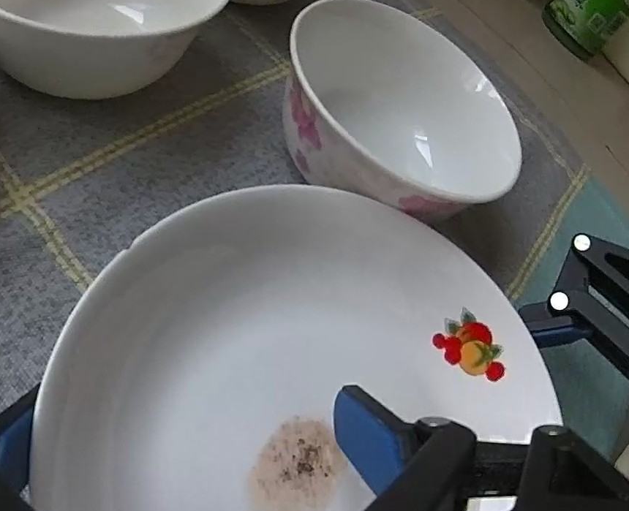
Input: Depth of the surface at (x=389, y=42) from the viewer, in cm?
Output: 24.5 cm.
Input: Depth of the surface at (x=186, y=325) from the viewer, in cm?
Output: 15.7 cm.
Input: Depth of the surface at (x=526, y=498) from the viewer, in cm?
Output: 8.1 cm.
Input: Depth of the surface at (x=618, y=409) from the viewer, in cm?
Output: 26.4 cm.
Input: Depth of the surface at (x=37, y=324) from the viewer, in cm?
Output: 15.7 cm.
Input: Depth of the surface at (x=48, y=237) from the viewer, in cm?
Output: 17.2 cm.
